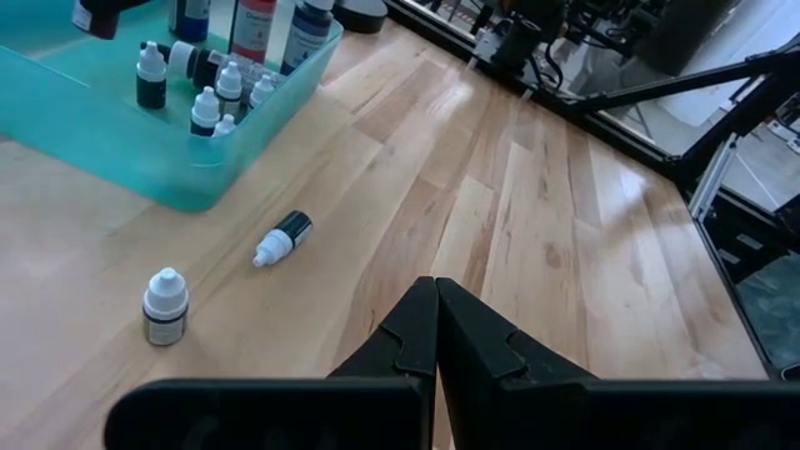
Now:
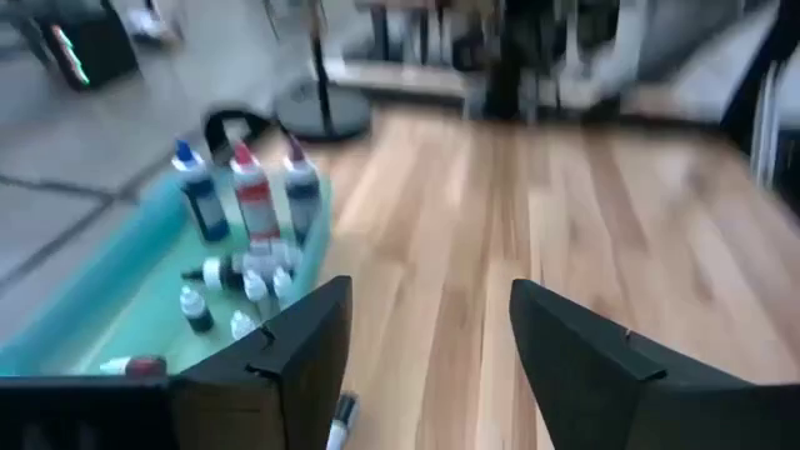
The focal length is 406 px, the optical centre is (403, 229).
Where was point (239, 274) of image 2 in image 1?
[215, 64]
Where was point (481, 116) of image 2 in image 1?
[485, 72]
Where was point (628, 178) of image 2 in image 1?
[596, 172]
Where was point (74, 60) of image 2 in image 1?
out of view
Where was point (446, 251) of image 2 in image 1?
[427, 152]
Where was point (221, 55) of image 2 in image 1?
out of view
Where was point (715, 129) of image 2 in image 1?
[671, 170]
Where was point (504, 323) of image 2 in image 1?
[466, 226]
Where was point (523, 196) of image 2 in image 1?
[506, 144]
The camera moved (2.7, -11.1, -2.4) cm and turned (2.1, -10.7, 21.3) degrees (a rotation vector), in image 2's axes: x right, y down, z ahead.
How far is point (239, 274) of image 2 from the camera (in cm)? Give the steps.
Same point in image 1: (215, 64)
Lens distortion: small
Corrected for the turn = (215, 64) rotated by (-2.1, 10.7, -21.3) degrees = (261, 152)
Shift in y = 152 − 274 = -122 px
Pixels from centre = 152 − 229 = -77 px
Depth = (focal length × move down − pixels from centre × move ahead) ÷ shift = (406 × (-11.1) − (-77) × (-2.4)) ÷ (-122) = (-4506.6 − 184.8) ÷ (-122) = -4691.4 ÷ (-122) = 38.5 cm
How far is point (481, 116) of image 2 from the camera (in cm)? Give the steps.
Same point in image 1: (485, 72)
Lens distortion: small
Corrected for the turn = (485, 72) rotated by (-2.1, 10.7, -21.3) degrees = (501, 49)
Shift in y = 49 − 116 = -67 px
Pixels from centre = 49 − 229 = -180 px
Depth = (focal length × move down − pixels from centre × move ahead) ÷ shift = (406 × (-11.1) − (-180) × (-2.4)) ÷ (-67) = (-4506.6 − 432) ÷ (-67) = -4938.6 ÷ (-67) = 73.7 cm
